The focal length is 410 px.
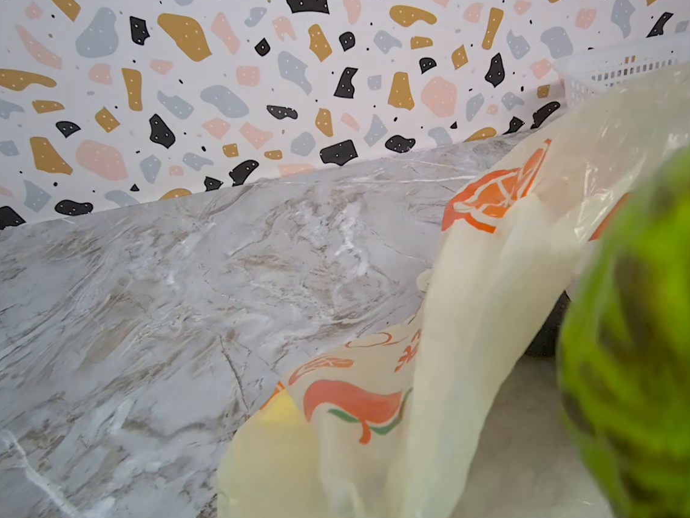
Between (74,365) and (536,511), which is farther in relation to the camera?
(74,365)

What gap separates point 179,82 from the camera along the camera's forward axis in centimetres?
58.0

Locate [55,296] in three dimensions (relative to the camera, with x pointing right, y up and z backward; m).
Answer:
(-0.317, -0.041, -0.490)

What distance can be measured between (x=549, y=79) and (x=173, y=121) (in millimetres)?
572

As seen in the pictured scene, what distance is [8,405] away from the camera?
382 millimetres

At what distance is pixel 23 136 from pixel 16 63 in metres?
0.088

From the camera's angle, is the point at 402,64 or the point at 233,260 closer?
the point at 233,260

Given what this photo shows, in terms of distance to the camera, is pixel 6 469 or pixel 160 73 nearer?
pixel 6 469

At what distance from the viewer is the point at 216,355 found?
0.383 m

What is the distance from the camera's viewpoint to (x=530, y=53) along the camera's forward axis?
2.003 ft

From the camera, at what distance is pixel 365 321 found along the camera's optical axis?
0.382 m

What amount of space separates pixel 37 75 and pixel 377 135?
0.439 meters

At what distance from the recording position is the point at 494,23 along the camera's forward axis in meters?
0.584

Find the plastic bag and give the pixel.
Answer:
(449, 337)

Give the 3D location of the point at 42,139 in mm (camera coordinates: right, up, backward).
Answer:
(-394, 145, -596)

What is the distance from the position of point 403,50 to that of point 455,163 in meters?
0.166

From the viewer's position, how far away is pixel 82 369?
1.308 feet

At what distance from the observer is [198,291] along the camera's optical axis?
45.5 centimetres
